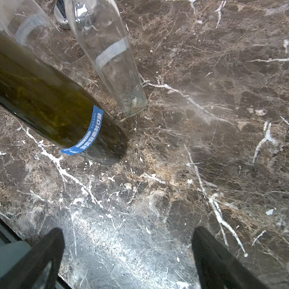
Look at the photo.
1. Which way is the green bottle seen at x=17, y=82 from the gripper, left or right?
left
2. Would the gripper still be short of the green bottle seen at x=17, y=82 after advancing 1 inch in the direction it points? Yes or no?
yes
